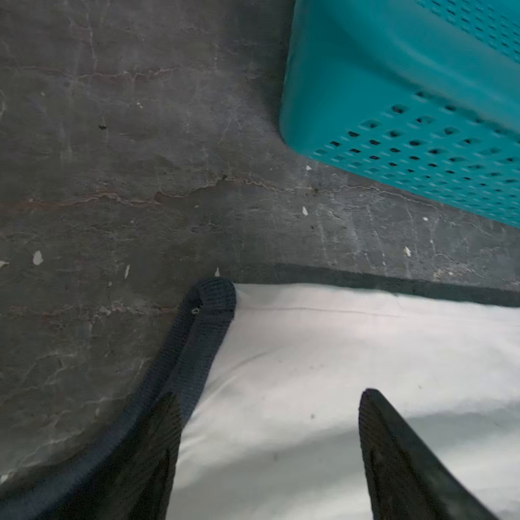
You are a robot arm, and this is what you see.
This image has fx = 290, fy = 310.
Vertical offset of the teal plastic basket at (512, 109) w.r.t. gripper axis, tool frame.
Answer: up by 0.084 metres
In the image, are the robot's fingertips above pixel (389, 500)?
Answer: yes
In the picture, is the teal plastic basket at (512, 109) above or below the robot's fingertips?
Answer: above
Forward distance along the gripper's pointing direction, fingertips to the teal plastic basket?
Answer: about 0.036 metres
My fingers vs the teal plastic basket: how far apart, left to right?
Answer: right by 0.075 metres
